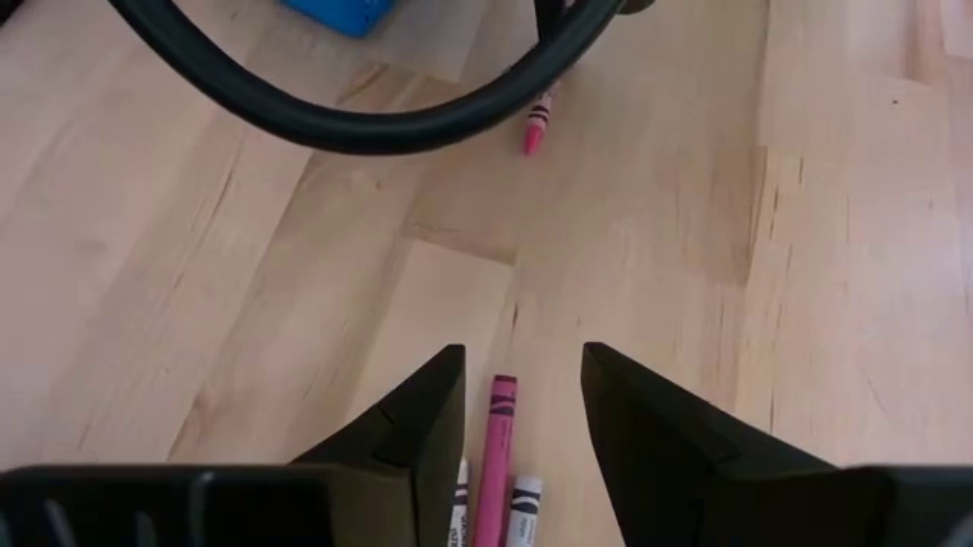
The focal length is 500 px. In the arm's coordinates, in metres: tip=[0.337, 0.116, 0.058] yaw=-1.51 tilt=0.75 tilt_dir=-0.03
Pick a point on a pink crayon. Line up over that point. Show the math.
Pink crayon: at (500, 447)
Going straight down, the gripper lands at: (499, 400)
Gap right in the picture ≈ 0.000 m
Gap up in the picture ≈ -0.015 m
Picture right, in the arm's axes = (cos(yaw), sin(yaw)) = (cos(-1.51), sin(-1.51)) = (0.061, -0.998)
Picture up, in the arm's axes = (-sin(yaw), cos(yaw)) = (0.998, 0.061)
Move = gap right × picture right + gap up × picture up = 0.000 × (0.061, -0.998) + (-0.015) × (0.998, 0.061) = (-0.015, -0.001) m
Goal = tip + move = (0.337, 0.116) + (-0.015, -0.001) = (0.322, 0.115) m
Distance to move = √((-0.015)² + (-0.001)²) = 0.015 m
Lined up before the move (within 0.02 m)? 0.015 < 0.02, so yes
